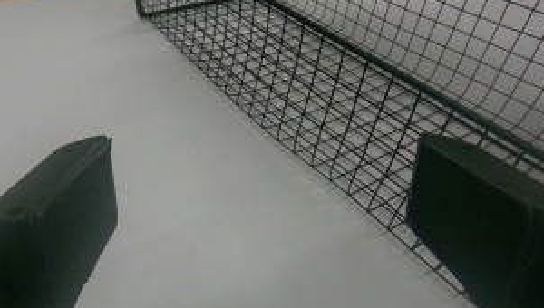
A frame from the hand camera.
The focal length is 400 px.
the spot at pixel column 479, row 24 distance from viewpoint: 42.0 cm
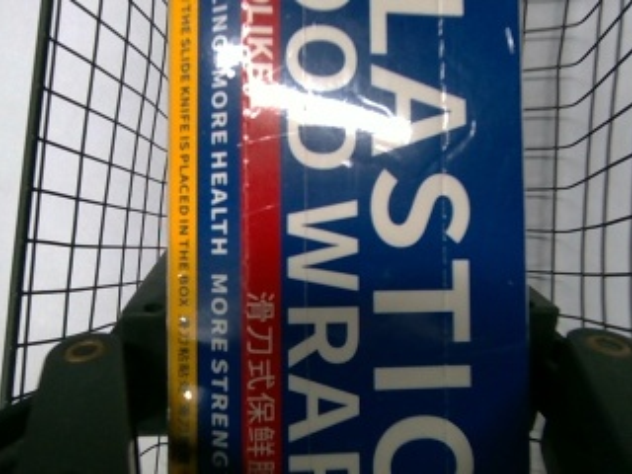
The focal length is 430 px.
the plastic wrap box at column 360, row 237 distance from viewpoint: 5.5 cm
